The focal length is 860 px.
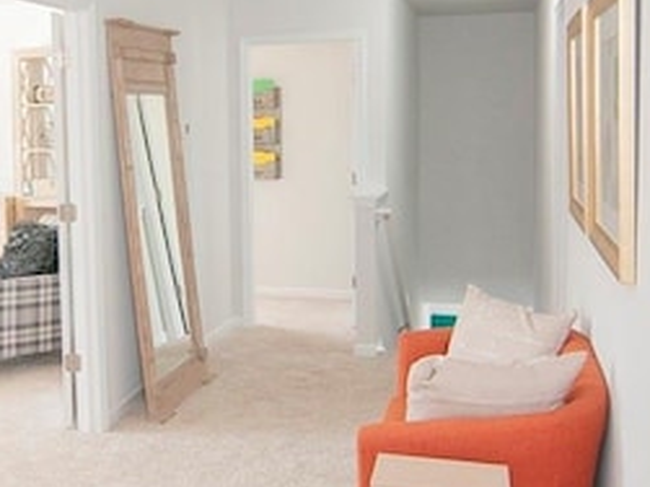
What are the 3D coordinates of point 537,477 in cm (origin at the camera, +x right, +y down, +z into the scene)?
(56, 62, 250)

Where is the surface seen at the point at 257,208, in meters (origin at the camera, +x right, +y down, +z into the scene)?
(-0.64, -0.33, 8.02)

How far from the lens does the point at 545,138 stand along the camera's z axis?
649 cm

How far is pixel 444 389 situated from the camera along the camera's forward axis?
8.78 feet

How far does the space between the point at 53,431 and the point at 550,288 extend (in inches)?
130

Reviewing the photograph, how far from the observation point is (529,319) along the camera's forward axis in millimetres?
3380

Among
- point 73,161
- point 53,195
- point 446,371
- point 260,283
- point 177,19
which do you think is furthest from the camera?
point 260,283

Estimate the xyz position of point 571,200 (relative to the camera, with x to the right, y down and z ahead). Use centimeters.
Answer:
(108, -20, 407)

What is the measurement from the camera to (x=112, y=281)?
441 centimetres

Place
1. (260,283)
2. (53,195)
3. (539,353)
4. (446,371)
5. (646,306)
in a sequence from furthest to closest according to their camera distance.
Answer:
(260,283) > (53,195) > (539,353) > (446,371) > (646,306)

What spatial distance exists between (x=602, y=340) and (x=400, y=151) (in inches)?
159

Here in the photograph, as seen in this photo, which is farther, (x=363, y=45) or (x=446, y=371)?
(x=363, y=45)

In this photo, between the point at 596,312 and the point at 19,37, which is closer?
the point at 596,312

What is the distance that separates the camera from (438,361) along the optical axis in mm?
2890

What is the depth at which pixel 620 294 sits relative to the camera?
8.31ft

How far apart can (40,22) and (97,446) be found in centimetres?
391

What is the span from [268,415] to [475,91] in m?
4.92

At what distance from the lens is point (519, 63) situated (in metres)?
8.42

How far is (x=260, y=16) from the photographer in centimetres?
616

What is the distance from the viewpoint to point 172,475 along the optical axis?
12.5 feet

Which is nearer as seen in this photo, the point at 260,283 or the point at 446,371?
the point at 446,371

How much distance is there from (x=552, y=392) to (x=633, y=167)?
2.63ft

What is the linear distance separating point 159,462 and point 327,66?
15.2 ft
